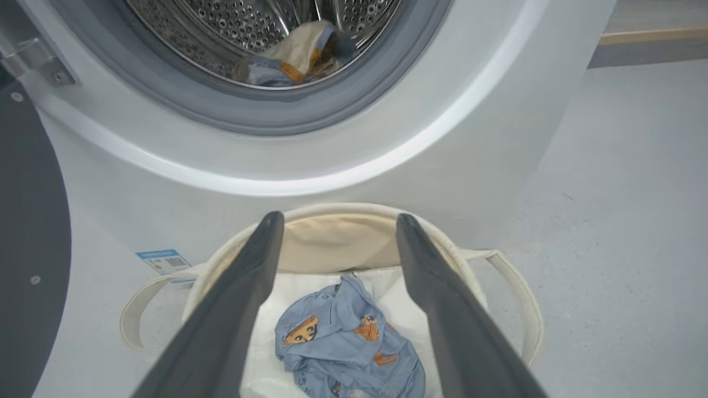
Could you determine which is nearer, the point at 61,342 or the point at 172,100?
the point at 172,100

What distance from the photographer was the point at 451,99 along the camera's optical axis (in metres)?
0.304

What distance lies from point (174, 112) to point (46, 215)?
0.475 ft

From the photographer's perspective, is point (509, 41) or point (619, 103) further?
point (619, 103)

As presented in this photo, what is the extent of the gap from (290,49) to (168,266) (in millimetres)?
403

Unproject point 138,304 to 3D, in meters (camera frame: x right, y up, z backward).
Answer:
(-0.279, -0.137, -0.358)

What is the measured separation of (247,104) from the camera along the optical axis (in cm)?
31.2

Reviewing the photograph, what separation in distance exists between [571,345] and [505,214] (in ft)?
0.735

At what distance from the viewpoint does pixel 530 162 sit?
0.365 m

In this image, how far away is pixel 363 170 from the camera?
0.363 m

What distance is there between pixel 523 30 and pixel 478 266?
40.6cm

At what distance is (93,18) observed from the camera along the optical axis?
0.712ft

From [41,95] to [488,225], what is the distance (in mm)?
579

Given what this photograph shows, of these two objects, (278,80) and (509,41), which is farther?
(278,80)

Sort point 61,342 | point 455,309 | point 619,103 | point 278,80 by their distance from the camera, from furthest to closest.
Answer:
point 619,103, point 61,342, point 278,80, point 455,309

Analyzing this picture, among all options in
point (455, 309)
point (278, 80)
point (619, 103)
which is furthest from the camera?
point (619, 103)

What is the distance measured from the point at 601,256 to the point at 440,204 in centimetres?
36.8

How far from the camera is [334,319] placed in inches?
14.52

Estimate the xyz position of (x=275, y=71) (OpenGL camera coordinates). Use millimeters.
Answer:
(-104, 168, -366)

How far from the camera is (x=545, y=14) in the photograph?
0.758ft

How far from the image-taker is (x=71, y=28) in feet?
0.705

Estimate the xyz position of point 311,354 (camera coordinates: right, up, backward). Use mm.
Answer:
(-51, -183, -336)

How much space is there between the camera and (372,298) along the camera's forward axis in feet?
1.373
